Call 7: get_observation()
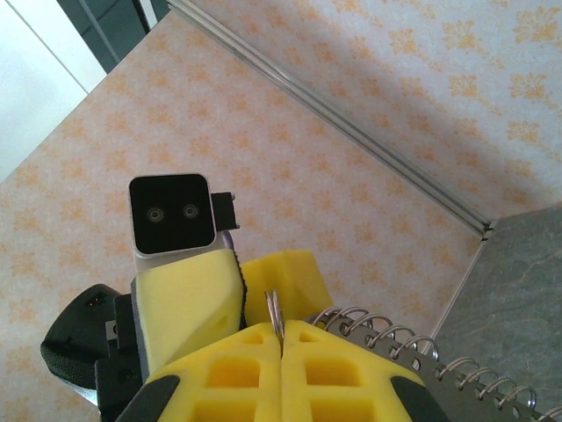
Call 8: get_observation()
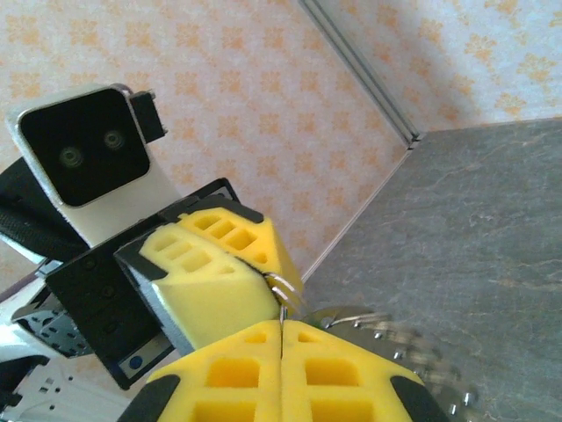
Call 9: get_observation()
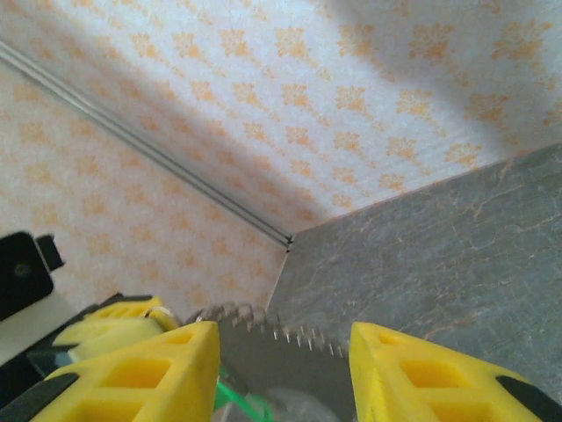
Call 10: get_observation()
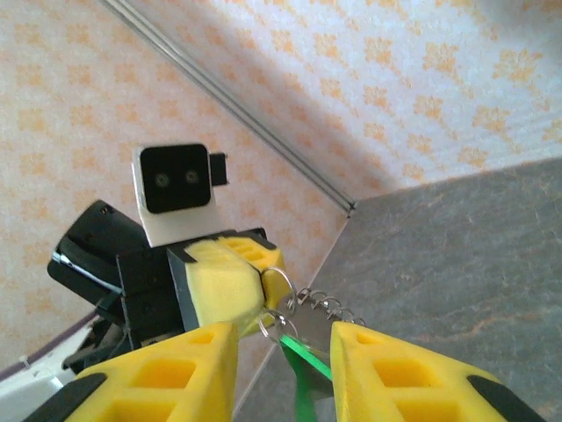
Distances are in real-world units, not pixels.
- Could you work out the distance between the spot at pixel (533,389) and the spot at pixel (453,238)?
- A straight line from the spot at pixel (533,389) to the spot at pixel (453,238) would be 10.2 inches long.
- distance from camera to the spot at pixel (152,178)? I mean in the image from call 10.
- From where the picture was taken, the spot at pixel (152,178) is about 7.9 inches away.
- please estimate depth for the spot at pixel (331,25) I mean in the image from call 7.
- Measured from the camera, the spot at pixel (331,25) is 24.9 inches away.
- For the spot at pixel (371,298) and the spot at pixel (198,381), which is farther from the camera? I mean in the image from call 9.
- Seen from the camera, of the spot at pixel (371,298) and the spot at pixel (198,381) the further one is the spot at pixel (371,298).
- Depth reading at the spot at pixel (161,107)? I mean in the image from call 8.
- The estimated depth of the spot at pixel (161,107) from the camera is 27.8 inches.
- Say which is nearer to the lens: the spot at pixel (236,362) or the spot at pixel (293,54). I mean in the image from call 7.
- Looking at the spot at pixel (236,362) and the spot at pixel (293,54), the camera sits closer to the spot at pixel (236,362).
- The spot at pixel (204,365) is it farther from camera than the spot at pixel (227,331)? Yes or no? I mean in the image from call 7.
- No.
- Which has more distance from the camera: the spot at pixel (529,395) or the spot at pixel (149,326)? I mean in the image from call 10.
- Of the spot at pixel (149,326) and the spot at pixel (529,395), the one with the larger depth is the spot at pixel (529,395).
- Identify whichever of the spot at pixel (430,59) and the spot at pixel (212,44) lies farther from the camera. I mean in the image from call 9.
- In terms of distance to the camera, between the spot at pixel (430,59) and the spot at pixel (212,44) the larger belongs to the spot at pixel (212,44).
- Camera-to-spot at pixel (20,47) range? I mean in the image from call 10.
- The z-distance from the camera to the spot at pixel (20,47) is 28.4 inches.
